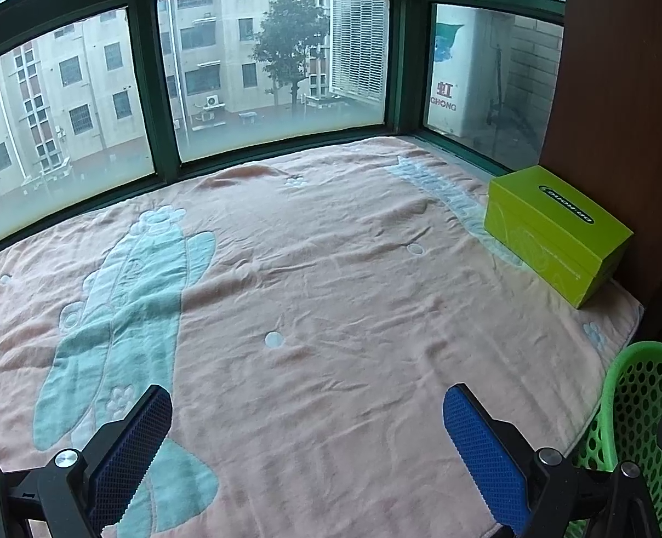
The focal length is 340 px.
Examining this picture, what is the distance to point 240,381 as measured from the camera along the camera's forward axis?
0.957 feet

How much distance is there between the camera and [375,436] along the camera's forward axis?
25.2 centimetres

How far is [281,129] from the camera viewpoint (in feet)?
2.447

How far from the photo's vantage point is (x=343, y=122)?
0.825 metres

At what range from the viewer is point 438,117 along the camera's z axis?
103.3cm

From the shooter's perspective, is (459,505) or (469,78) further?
(469,78)

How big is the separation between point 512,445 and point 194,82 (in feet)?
2.395

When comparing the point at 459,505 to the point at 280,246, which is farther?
the point at 280,246

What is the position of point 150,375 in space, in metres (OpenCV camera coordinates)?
(-0.178, 0.104, 0.288)

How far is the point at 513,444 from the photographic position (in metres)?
0.073

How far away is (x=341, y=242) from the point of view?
0.460 meters

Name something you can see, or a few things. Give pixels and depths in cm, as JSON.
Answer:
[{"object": "pink blanket", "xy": [306, 304], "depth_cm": 36.9}]

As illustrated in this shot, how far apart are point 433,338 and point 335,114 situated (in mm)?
664

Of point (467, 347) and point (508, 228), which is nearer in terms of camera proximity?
point (467, 347)

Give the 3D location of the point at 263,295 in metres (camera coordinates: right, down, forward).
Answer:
(-0.077, 0.030, 0.380)

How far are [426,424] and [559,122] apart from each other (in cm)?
50.8

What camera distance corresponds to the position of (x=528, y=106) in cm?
101.0

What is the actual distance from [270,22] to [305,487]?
784 millimetres
